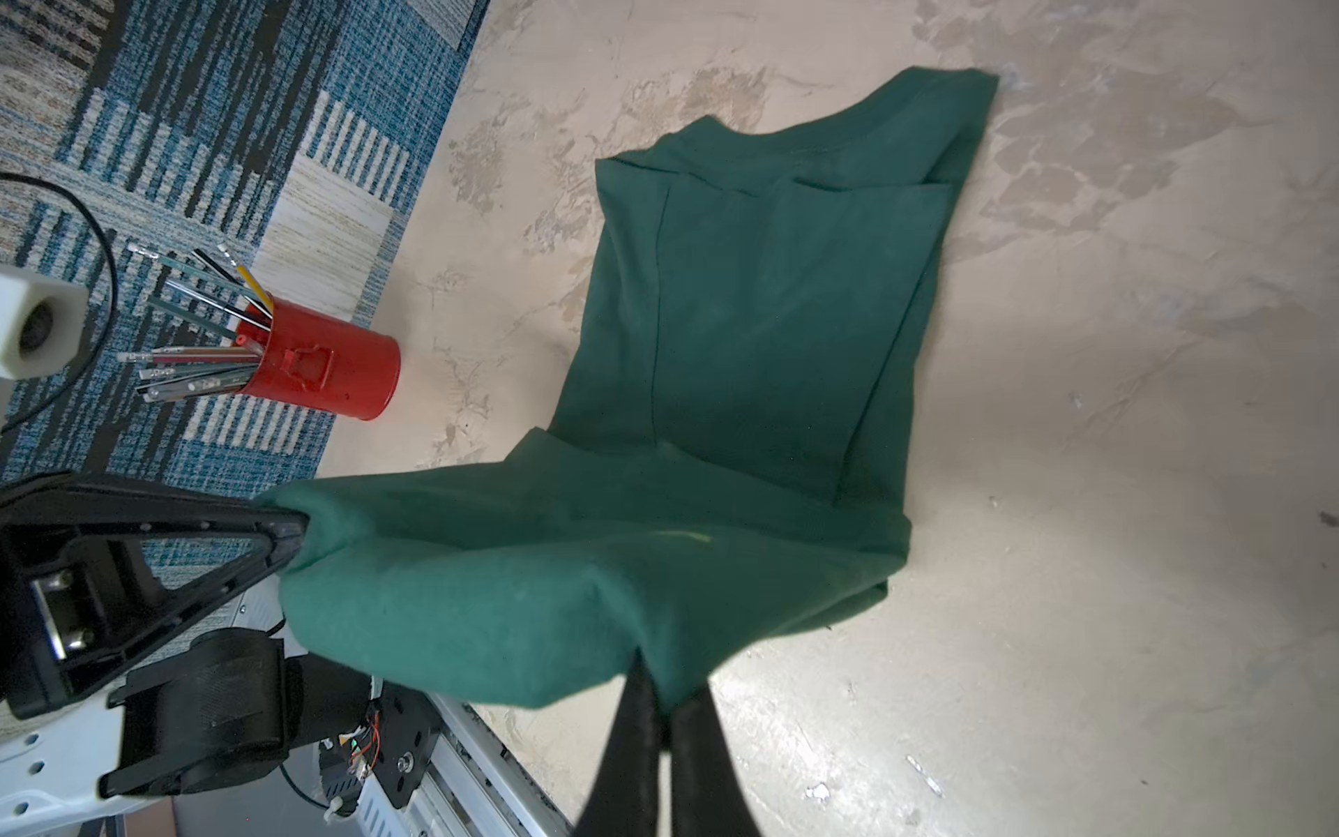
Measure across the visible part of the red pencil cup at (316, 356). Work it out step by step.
Actual size ≈ 8.3 cm
Endpoints: (305, 406), (326, 315)
Size in the image = sqrt((326 - 305)^2 + (406 - 315)^2) = 93 px
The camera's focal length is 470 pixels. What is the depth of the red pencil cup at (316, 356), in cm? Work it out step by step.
Distance from the camera = focal length * actual size / size in the image = 470 * 8.3 / 93 = 41.9 cm
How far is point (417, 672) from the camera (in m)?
0.123
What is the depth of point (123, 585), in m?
0.177
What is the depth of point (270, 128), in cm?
49.7
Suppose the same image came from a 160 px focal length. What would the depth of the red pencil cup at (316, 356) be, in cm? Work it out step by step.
Distance from the camera = focal length * actual size / size in the image = 160 * 8.3 / 93 = 14.3 cm
